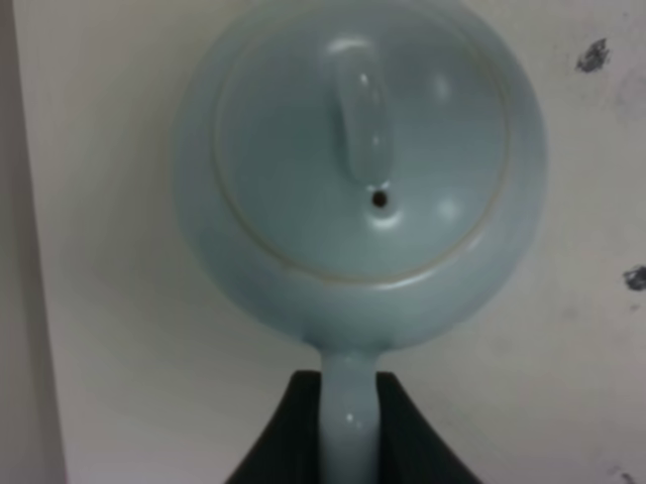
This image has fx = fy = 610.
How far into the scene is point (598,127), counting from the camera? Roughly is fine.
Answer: Around 229mm.
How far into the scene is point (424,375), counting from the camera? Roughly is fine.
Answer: Around 261mm.
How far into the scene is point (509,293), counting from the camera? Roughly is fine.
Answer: Around 246mm.
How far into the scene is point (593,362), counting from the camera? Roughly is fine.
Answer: Around 238mm.
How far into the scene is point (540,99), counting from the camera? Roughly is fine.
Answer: Around 234mm.
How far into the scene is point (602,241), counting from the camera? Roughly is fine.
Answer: Around 232mm.
